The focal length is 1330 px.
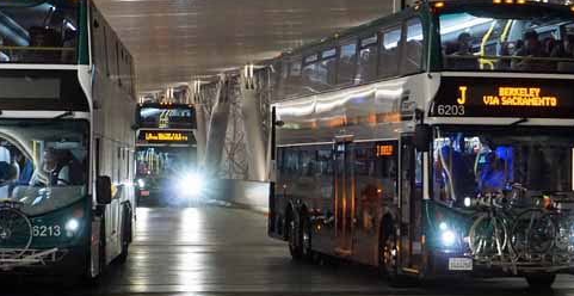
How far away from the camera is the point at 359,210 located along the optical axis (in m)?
20.4

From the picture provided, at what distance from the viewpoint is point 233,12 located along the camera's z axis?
37688 mm

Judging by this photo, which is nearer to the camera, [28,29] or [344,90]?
[28,29]

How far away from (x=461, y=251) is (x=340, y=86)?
5.33m

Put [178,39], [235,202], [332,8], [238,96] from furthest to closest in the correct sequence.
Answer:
[238,96]
[235,202]
[178,39]
[332,8]

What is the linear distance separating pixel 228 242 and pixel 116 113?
32.8 feet

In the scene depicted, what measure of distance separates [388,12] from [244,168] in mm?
40751

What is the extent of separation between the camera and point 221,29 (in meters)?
42.5

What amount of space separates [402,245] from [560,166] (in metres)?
2.41

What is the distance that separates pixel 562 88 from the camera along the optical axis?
17.7m

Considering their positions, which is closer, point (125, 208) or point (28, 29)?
point (28, 29)

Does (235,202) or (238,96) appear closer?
(235,202)

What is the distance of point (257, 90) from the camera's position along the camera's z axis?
5960cm

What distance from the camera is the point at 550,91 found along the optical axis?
17658 millimetres

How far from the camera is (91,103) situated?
1717 centimetres

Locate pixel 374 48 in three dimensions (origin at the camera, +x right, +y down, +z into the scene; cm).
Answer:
(132, -151, 2010)

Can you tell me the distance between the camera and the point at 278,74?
88.1ft

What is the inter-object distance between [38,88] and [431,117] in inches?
200

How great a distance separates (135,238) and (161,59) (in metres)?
23.0

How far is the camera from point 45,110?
17086 millimetres

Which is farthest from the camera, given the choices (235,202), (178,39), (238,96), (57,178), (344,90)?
(238,96)

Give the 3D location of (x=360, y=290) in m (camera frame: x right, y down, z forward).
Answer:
(1.05, 2.02, 18.89)

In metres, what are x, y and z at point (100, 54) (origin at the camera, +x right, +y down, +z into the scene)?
(-2.61, -1.31, 18.64)
